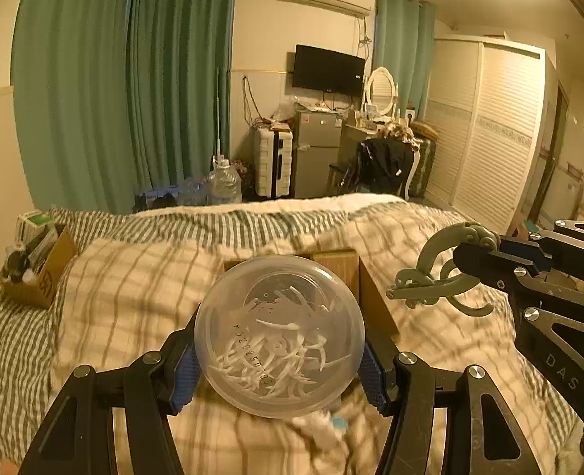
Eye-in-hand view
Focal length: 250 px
please estimate depth for the surface at <267, 97>
(Unit: m) Roughly is fine. Just the number.
Answer:
2.1
How far is the surface at <399, 248> to the surface at <270, 108>? (Unit: m) Roughly is fine. Just the number.
Answer:
2.1
Can you see the plaid bed?
Answer:
yes
